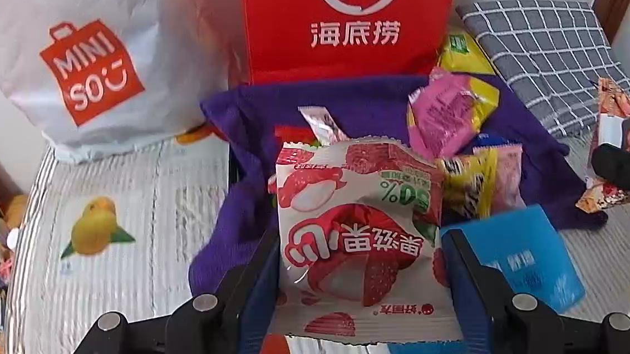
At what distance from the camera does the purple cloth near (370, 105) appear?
About 15.3 inches.
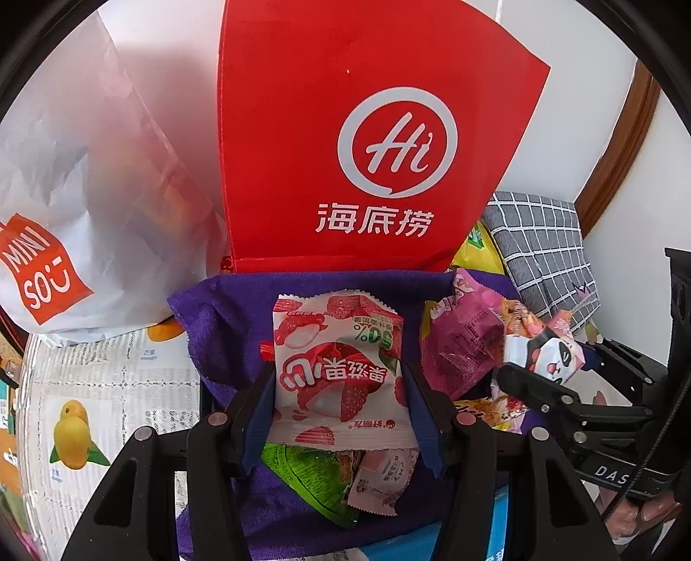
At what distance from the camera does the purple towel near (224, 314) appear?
About 7.6 inches.
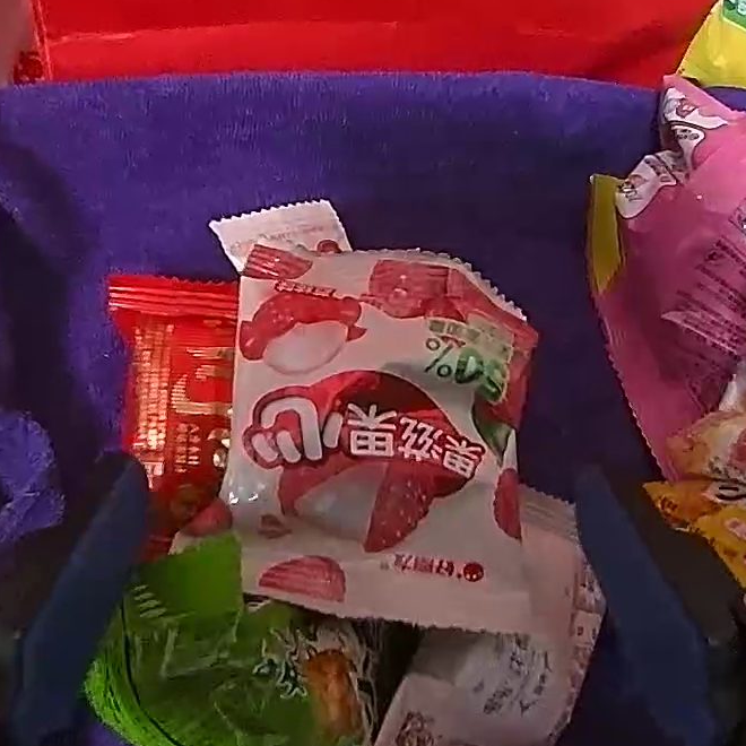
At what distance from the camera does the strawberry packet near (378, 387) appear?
About 5.1 inches.
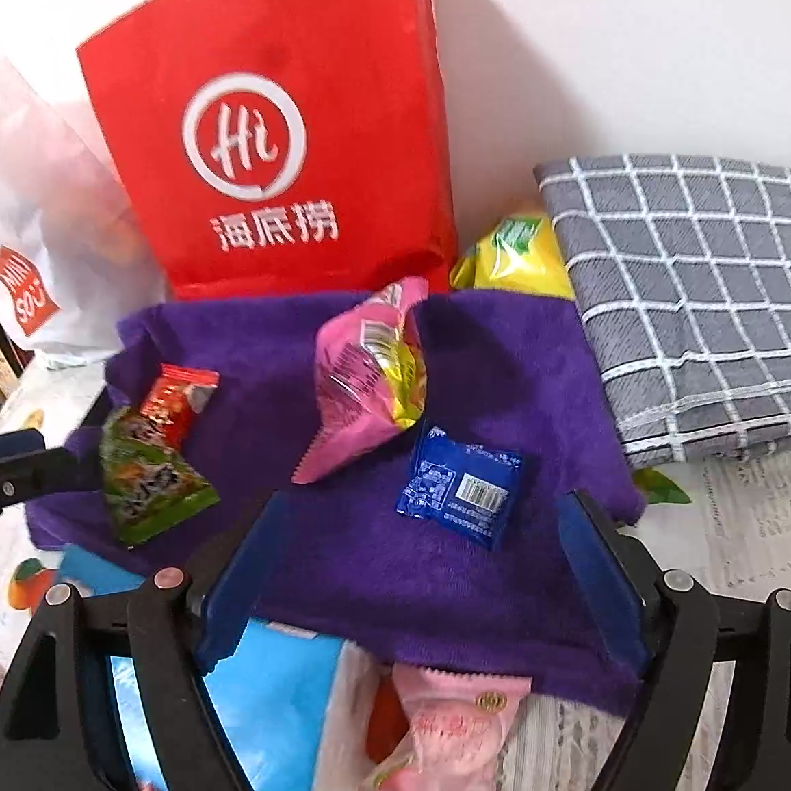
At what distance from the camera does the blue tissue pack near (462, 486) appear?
About 7.6 inches.
